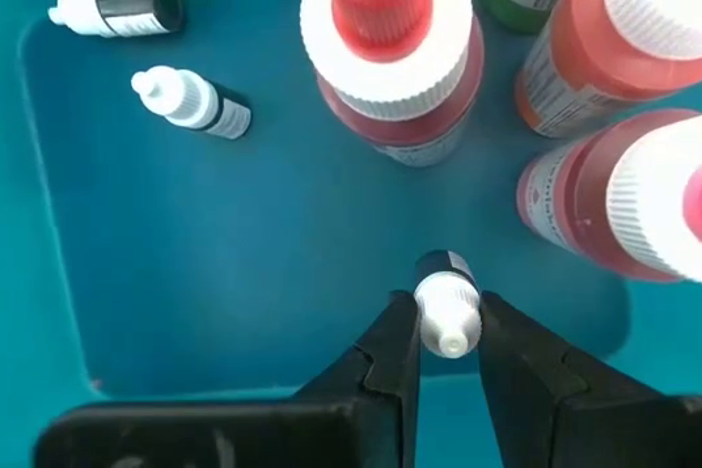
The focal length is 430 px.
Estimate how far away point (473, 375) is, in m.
0.170
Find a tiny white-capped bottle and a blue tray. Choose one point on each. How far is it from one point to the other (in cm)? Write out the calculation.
Tiny white-capped bottle: pixel (193, 101), depth ≈ 13.3 cm
Blue tray: pixel (199, 256), depth ≈ 17.9 cm
Difference across the image ≈ 5.5 cm
Depth difference = 17.9 − 13.3 = 4.6 cm
Total distance = √(difference across the image² + depth difference²) = √(5.5² + 4.6²) = 7.2 cm
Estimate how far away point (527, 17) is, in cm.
14.1
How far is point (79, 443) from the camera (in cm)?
3.6
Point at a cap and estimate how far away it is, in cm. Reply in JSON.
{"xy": [680, 28], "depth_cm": 6.5}
